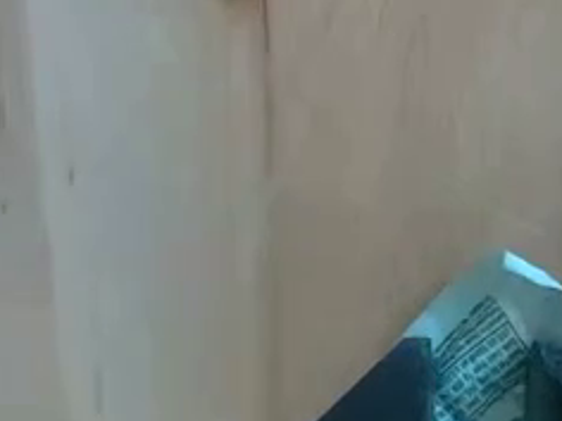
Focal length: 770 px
Q1. Give me the direct distance from the single sachet near x=489, y=338 to the spot at x=277, y=360.
A1. 0.034 m

Q2. What's the z-distance of the single sachet near x=489, y=338 from the camera?
A2. 0.103 m

Q3. Say the depth of the spot at x=363, y=196.
A3. 0.112 m

Q4. What's the camera's distance to the spot at x=329, y=217?
A4. 0.115 m

